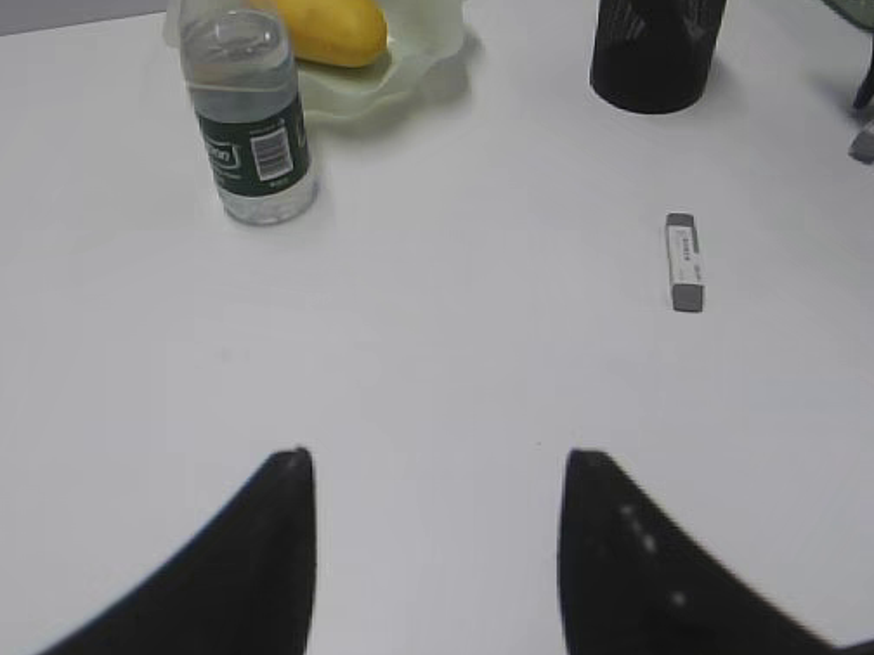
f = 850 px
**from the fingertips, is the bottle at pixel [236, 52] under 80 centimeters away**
Yes.

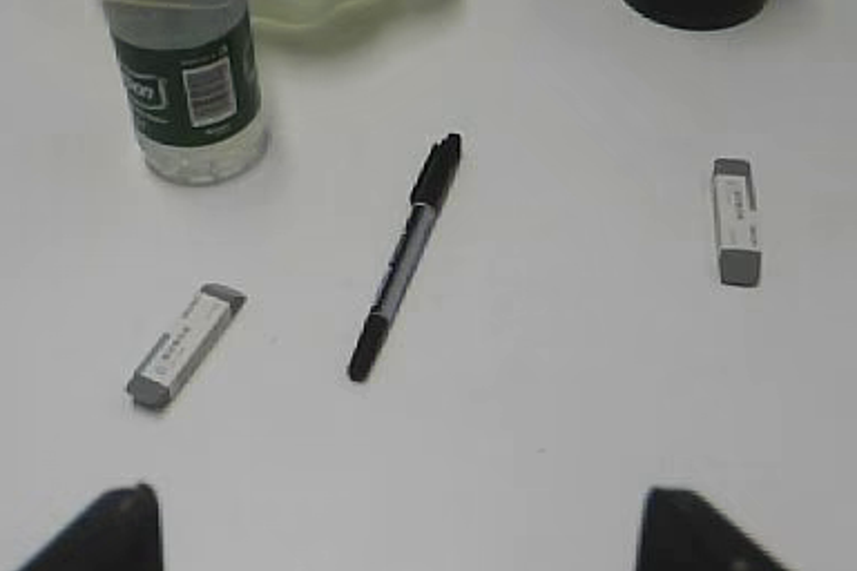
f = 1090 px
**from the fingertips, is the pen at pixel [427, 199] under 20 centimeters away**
No.

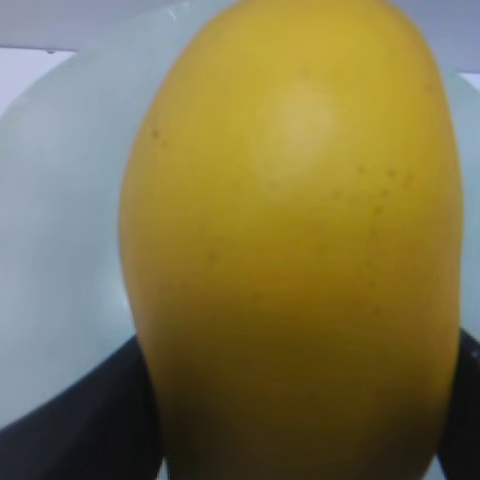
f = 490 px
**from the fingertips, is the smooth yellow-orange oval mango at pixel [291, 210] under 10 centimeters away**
Yes.

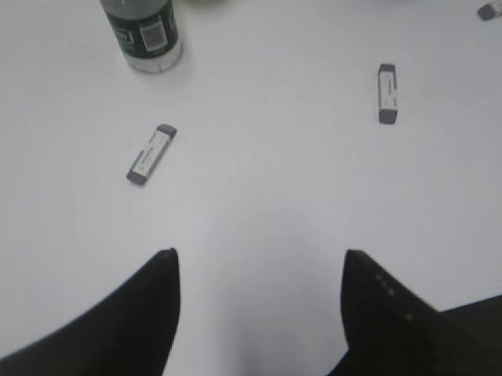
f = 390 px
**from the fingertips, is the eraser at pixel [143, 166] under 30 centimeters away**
Yes.

